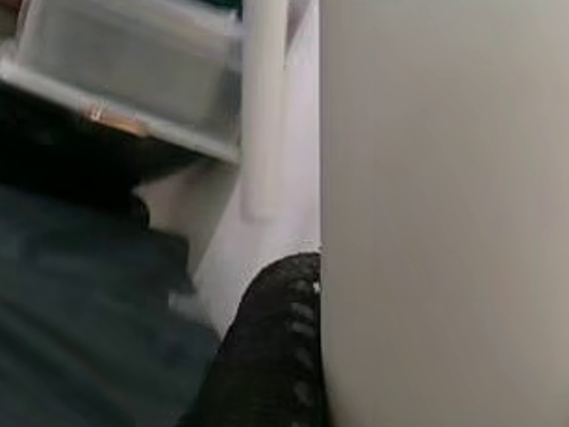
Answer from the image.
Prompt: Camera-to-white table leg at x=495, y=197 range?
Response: It's 0.056 m away.

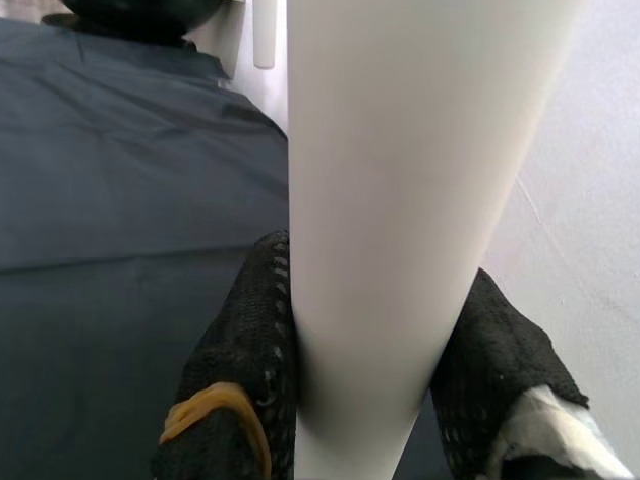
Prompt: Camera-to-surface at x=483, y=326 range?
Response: It's 0.063 m away.

